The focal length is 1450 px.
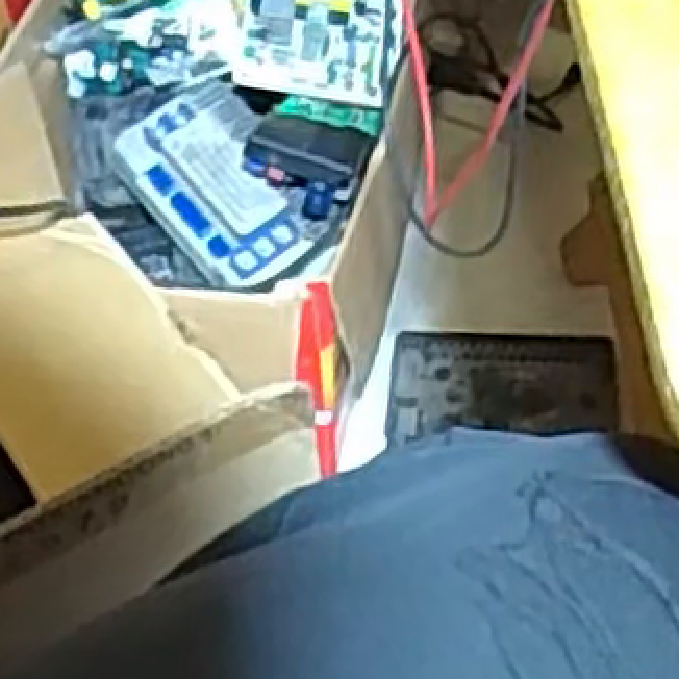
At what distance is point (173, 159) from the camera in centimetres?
94.6

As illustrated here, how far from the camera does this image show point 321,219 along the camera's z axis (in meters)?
0.916

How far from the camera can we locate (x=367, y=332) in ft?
3.093

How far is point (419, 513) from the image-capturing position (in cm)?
42.4

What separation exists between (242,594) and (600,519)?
0.329 ft

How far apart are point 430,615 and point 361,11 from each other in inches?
27.13

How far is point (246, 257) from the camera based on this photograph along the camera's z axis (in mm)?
918

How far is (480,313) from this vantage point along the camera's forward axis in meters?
1.090

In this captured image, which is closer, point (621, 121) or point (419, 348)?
point (621, 121)

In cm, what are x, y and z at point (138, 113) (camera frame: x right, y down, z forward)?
(-13.8, -15.6, 100.3)

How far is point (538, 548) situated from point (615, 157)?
11.0 cm

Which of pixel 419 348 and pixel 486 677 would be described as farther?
pixel 419 348

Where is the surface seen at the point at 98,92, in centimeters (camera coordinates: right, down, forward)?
(-16.5, -17.0, 100.4)

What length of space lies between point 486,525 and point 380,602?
1.42 inches

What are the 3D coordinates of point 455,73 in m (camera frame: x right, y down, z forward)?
(0.095, -0.220, 1.184)

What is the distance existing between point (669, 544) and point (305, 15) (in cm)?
66.0

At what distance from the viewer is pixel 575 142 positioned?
1143 millimetres

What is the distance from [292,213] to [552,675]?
0.565m

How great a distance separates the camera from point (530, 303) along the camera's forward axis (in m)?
1.097

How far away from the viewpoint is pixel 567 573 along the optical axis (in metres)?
0.393
